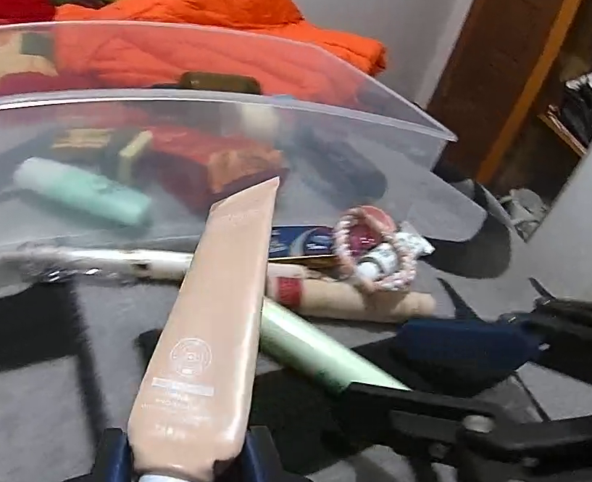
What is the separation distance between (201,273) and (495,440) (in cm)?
11.2

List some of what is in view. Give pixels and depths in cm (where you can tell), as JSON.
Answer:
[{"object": "clear plastic box", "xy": [188, 104]}, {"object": "orange jacket", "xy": [210, 17], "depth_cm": 61.6}, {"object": "beige tube", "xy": [217, 332], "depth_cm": 13.3}]

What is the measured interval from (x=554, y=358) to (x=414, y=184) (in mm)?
136

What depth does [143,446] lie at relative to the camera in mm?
99

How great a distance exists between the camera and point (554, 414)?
20.0 cm

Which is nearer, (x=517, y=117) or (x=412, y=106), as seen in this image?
(x=412, y=106)

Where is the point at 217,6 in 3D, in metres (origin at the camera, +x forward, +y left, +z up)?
(0.627, 0.098, 0.373)

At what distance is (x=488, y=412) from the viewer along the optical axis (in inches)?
4.12

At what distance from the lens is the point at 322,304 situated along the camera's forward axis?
0.184 m

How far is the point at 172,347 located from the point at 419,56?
2.586 meters

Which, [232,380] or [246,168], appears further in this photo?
[246,168]

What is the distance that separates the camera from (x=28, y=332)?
13.5cm

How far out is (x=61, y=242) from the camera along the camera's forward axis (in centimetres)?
17.1

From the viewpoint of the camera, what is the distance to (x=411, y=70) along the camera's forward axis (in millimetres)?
2392

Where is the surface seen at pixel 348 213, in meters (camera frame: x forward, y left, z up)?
(0.238, -0.028, 0.015)

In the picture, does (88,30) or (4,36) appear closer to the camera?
(4,36)

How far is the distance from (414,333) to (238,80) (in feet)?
0.698

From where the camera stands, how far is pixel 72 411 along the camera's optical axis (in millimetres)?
118
